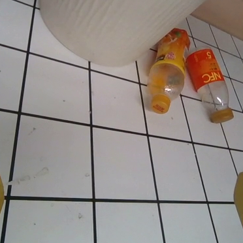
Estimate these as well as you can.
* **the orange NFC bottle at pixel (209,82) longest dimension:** 15.2 centimetres
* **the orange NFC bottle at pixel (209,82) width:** 5.8 centimetres
